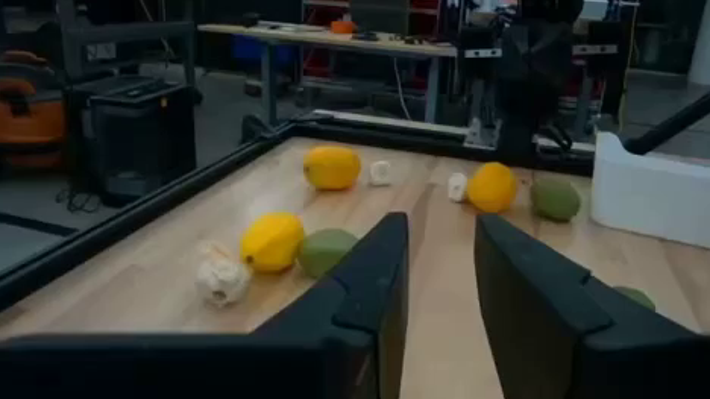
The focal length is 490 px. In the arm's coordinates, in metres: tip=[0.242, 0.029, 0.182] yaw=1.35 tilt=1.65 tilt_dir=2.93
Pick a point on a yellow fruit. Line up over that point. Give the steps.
Yellow fruit: at (273, 237)
Spot straight below the gripper: below the picture
Error right in the picture ≈ -0.110 m
Error up in the picture ≈ 0.282 m
Picture right, in the arm's axes = (cos(yaw), sin(yaw)) = (cos(1.35), sin(1.35)) = (0.219, 0.976)
Picture up, in the arm's axes = (-sin(yaw), cos(yaw)) = (-0.976, 0.219)
Move = error right × picture right + error up × picture up = -0.110 × (0.219, 0.976) + 0.282 × (-0.976, 0.219) = (-0.299, -0.046) m
Goal = tip + move = (0.242, 0.029) + (-0.299, -0.046) = (-0.057, -0.017) m
Length of the move = √((-0.299)² + (-0.046)²) = 0.303 m
Lined up before moving (within 0.02 m)? 0.303 ≥ 0.02, so no
